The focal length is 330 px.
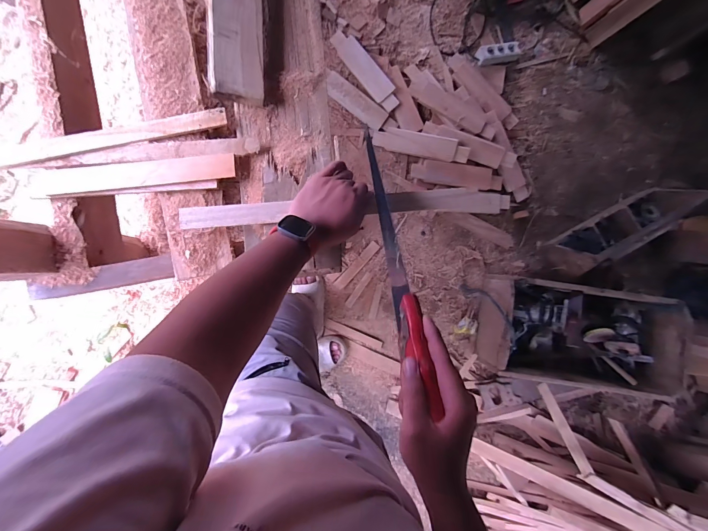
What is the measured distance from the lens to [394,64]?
1.227 metres

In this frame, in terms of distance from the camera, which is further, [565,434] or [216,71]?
[565,434]

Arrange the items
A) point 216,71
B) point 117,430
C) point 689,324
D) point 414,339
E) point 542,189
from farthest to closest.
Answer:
point 542,189
point 689,324
point 216,71
point 414,339
point 117,430

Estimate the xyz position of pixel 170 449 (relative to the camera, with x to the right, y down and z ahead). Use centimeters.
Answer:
(-11.2, 11.2, 20.1)

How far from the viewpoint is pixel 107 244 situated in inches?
23.63

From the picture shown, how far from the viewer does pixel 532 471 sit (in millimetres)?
1133

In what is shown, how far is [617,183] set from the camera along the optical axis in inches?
51.72

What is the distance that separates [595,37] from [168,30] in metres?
1.521

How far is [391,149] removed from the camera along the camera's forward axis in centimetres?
124.6

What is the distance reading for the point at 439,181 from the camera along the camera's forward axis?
1.229m

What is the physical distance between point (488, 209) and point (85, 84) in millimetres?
1217

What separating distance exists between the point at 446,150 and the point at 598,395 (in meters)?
1.130

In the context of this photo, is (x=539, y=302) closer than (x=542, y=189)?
Yes

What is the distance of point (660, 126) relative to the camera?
1.352 m

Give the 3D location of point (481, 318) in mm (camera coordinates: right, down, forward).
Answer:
(481, 201, 1248)

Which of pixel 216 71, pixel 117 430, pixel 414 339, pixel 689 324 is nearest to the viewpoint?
pixel 117 430

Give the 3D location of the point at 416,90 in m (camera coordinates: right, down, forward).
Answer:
(0.229, -0.636, 1.197)

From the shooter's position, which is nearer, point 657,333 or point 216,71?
point 216,71

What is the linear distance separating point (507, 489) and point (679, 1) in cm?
183.5

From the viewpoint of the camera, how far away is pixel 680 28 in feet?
3.958

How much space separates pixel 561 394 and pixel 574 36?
1395 mm

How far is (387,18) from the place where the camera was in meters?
1.226

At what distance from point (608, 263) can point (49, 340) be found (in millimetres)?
2450
